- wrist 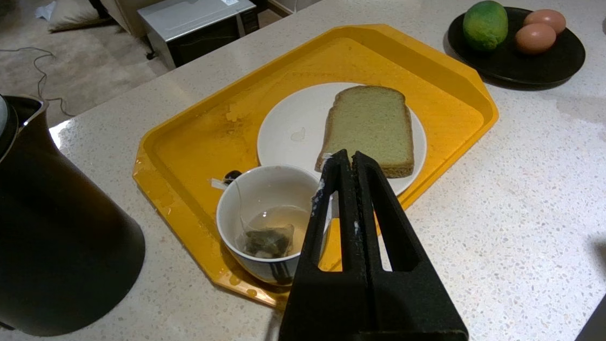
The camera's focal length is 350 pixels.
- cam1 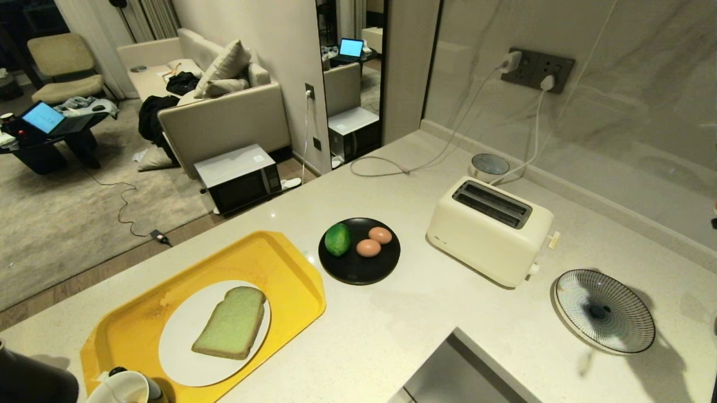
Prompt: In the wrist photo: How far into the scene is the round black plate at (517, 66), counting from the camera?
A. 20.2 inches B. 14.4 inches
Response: A.

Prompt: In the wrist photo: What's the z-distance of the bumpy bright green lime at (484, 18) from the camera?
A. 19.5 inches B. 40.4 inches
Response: A.

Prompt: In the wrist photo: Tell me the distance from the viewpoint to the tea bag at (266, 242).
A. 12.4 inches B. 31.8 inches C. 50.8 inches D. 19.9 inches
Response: A.

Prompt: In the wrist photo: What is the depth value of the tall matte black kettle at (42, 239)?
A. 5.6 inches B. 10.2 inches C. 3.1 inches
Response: B.

